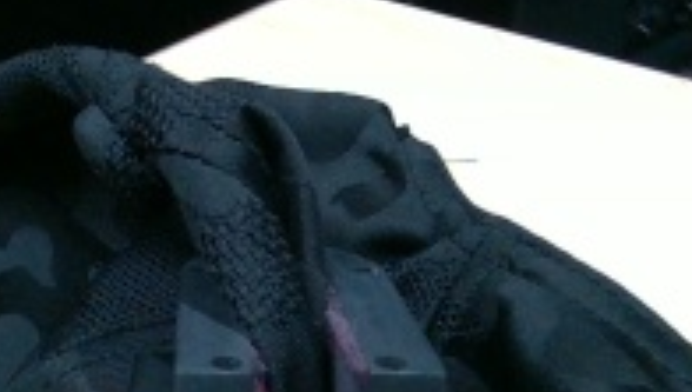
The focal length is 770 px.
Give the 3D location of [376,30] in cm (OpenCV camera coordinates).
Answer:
(2.0, -12.9, 63.8)

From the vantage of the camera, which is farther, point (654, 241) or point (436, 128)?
point (436, 128)

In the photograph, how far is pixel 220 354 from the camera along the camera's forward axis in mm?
80

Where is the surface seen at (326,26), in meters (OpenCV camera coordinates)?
(-0.019, -0.136, 0.651)

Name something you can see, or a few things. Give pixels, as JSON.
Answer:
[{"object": "cap", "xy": [86, 217]}]

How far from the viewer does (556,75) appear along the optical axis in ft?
1.81

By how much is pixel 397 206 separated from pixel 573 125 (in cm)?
38.2

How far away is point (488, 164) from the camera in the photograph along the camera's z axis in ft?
1.53

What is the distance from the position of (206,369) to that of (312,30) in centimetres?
59.2

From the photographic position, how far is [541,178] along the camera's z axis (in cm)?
45.1

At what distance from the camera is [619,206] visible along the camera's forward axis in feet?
1.40

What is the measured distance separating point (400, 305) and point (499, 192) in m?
0.36

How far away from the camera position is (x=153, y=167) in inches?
4.15

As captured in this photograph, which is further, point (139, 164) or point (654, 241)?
point (654, 241)

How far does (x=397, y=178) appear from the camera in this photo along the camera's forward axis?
0.472 feet

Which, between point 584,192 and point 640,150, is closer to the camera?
point 584,192

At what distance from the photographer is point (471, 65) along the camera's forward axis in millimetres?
575
